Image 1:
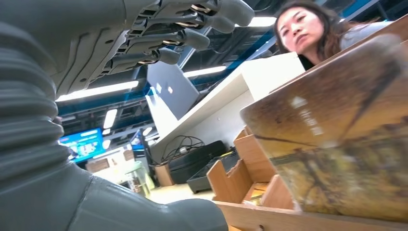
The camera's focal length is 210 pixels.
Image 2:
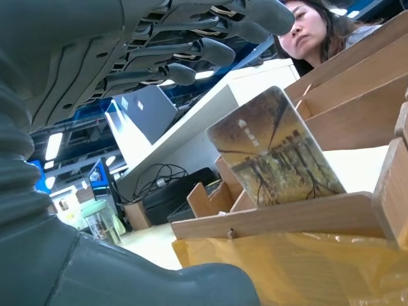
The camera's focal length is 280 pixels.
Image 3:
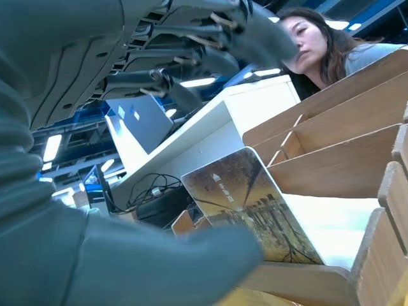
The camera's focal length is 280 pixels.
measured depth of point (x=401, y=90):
16.0 centimeters
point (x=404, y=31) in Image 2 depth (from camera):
17.5 centimeters
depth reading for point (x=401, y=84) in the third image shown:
15.9 centimeters
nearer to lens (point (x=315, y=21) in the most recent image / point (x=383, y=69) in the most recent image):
point (x=383, y=69) in the most recent image
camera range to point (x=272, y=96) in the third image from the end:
7.2 centimeters
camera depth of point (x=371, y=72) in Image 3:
18.4 centimeters
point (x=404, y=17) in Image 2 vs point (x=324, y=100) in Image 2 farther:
point (x=324, y=100) in Image 2
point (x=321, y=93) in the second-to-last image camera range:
22.3 centimeters
